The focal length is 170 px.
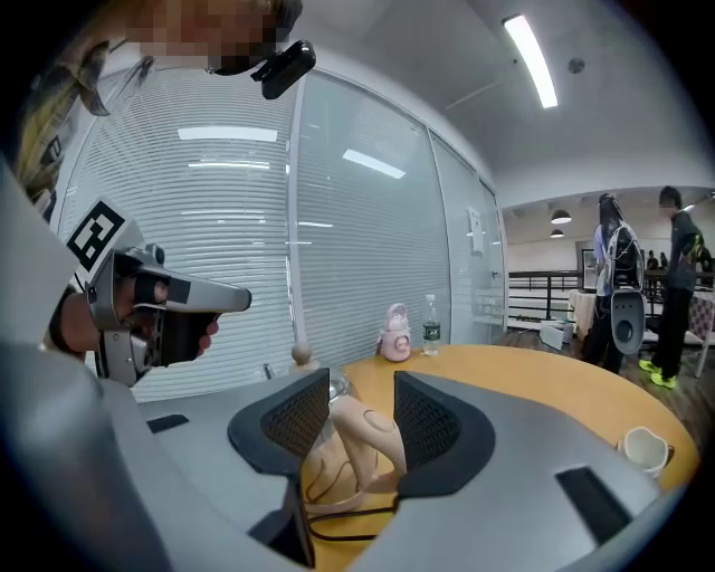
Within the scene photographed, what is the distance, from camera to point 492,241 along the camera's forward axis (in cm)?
184.4

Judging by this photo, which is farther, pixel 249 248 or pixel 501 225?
pixel 501 225

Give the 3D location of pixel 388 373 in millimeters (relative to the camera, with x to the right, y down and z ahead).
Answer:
(98, 282, 508)

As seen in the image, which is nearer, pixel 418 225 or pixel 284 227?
pixel 284 227

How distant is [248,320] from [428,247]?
1.053 metres

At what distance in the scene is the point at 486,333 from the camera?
177.3 centimetres

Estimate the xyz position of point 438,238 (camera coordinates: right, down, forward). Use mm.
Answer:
(566, -340, 1099)

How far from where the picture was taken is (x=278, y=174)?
0.560m

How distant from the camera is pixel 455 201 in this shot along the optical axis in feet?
4.130

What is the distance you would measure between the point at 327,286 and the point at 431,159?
51.71 inches

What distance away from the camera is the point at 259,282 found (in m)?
0.548

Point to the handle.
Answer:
[366, 431]

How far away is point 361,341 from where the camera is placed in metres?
0.786

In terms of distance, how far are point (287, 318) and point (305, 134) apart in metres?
0.820

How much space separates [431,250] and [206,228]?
117.9 cm

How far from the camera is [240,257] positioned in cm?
51.0

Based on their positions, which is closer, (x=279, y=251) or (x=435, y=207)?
(x=279, y=251)

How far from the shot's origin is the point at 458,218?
1277 millimetres
